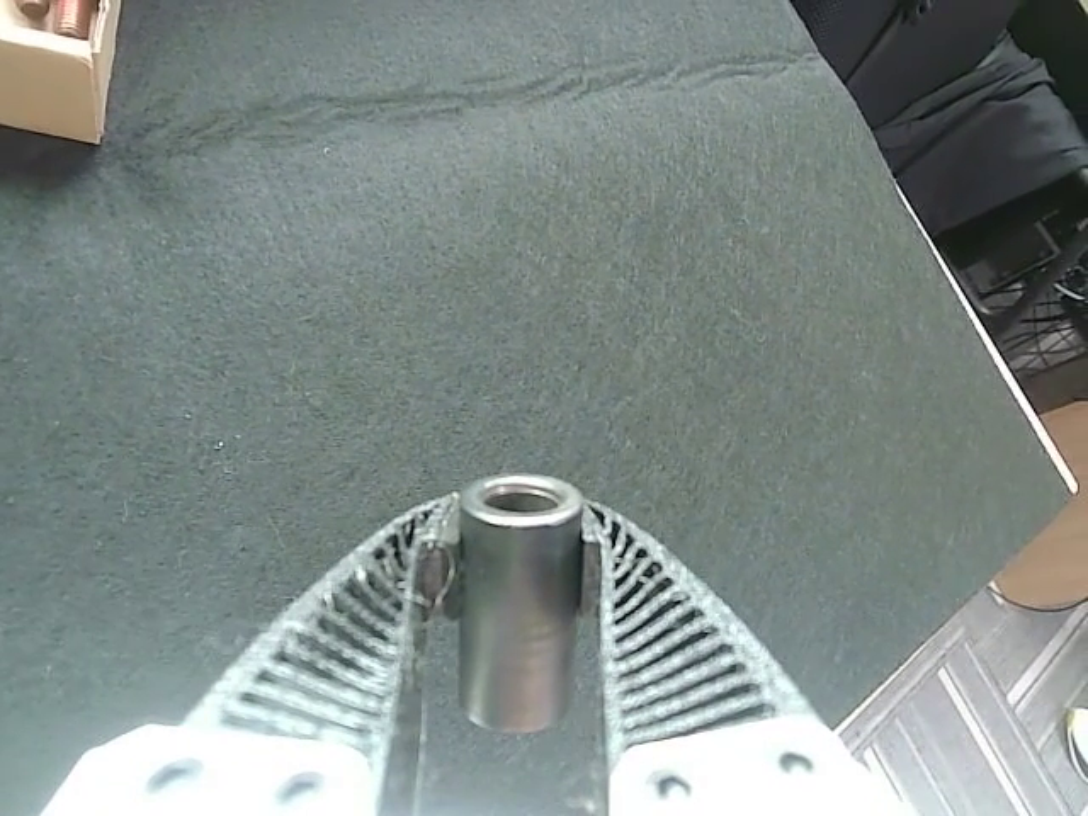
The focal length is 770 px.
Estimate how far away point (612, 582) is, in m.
0.11
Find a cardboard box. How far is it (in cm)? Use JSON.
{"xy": [51, 77], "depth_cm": 23.5}
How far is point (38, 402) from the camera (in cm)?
22.6
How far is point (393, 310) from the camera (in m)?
0.29
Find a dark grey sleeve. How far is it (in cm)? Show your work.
Position in the image: (519, 612)
Edge pixels: (513, 732), (524, 475)
Size in pixels = √((524 - 513)² + (732 - 475)²) = 257 px
Real size ≈ 4.3 cm
Depth = focal length · real size / size in pixels = 770 · 4.3 / 257 = 12.9 cm
